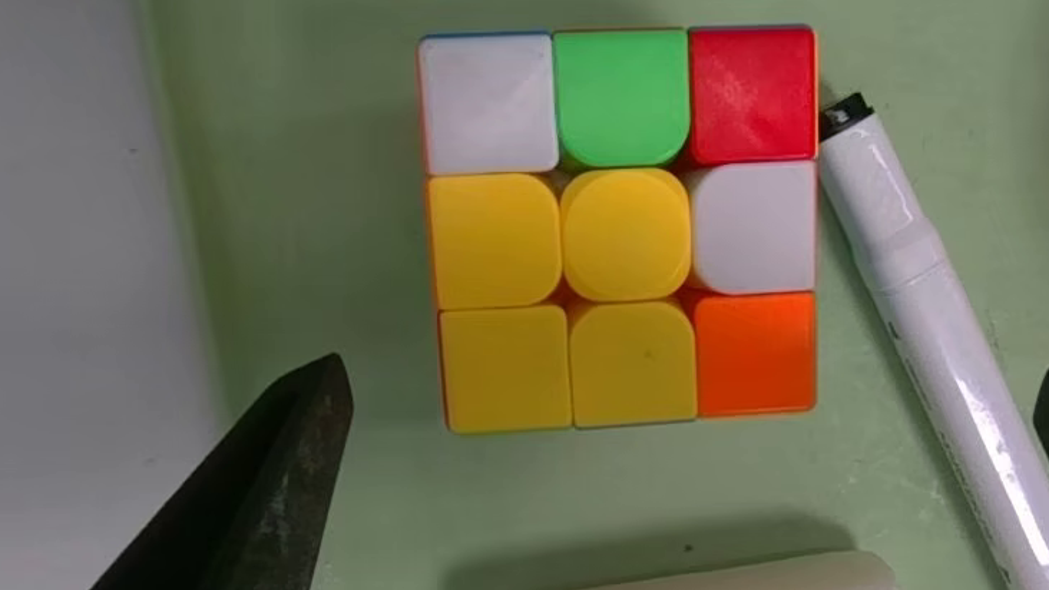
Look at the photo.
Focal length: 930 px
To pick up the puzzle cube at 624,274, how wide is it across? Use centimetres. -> 5.5
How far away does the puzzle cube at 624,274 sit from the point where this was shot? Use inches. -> 5.2
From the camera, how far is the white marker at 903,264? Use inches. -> 7.1
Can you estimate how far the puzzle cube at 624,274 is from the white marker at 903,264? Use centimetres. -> 7.3
